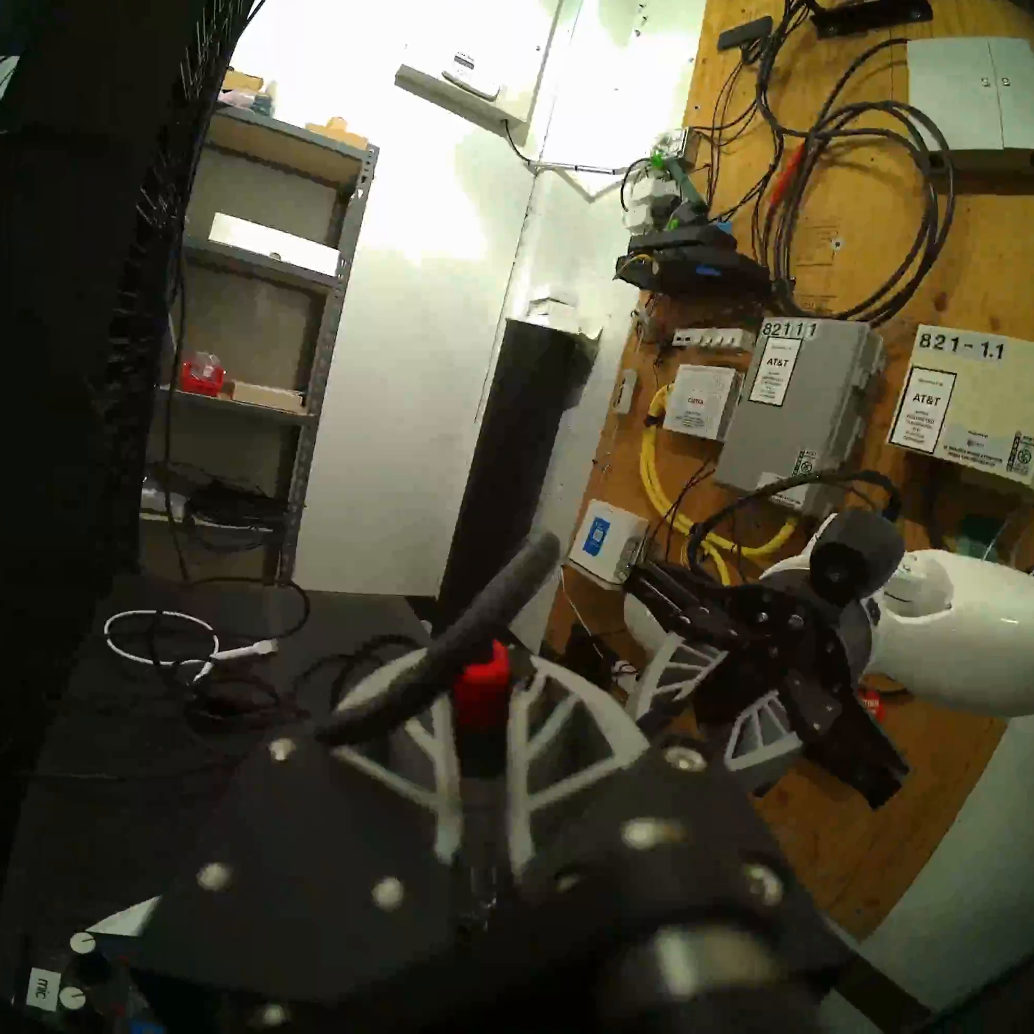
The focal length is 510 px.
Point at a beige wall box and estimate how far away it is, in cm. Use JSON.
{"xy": [981, 396], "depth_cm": 64.6}
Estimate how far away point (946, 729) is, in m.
0.728
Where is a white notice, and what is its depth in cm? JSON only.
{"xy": [782, 349], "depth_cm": 95.0}
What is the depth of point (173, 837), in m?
0.243
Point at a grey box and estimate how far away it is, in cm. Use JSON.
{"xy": [800, 414], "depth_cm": 90.8}
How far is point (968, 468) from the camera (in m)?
0.725
